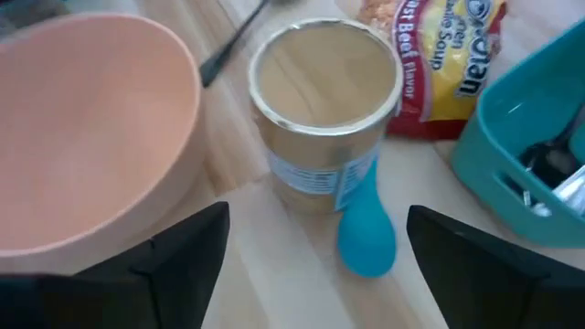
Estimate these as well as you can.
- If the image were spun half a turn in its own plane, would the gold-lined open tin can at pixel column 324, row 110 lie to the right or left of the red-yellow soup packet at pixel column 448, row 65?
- right
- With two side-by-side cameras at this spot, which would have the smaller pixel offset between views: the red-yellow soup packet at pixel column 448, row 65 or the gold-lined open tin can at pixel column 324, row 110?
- the red-yellow soup packet
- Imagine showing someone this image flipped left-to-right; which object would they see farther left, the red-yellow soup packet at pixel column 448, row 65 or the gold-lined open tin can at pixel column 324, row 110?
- the red-yellow soup packet
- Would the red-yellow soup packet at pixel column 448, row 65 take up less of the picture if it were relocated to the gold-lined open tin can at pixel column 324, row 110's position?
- no
